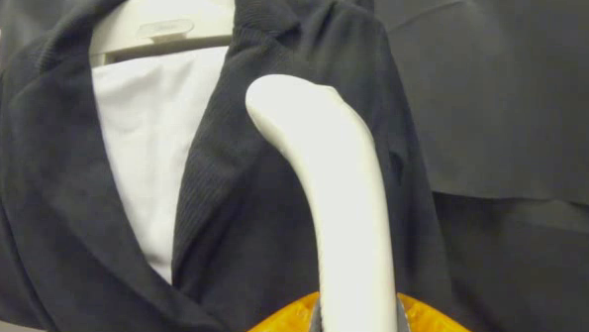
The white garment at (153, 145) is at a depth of 23.1 centimetres.
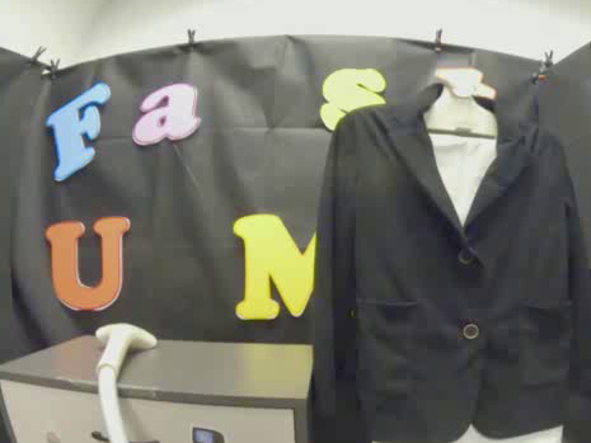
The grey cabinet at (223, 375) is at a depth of 55.3 centimetres.
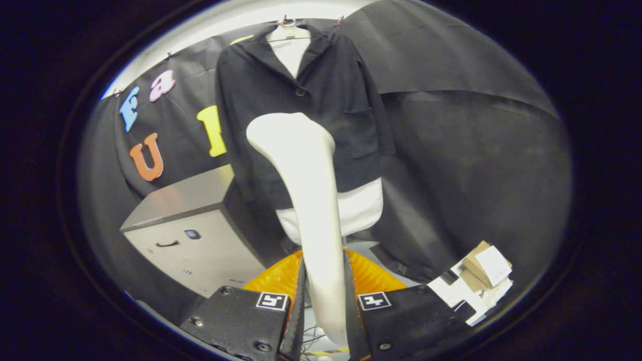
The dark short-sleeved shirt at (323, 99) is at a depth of 38.3 centimetres.
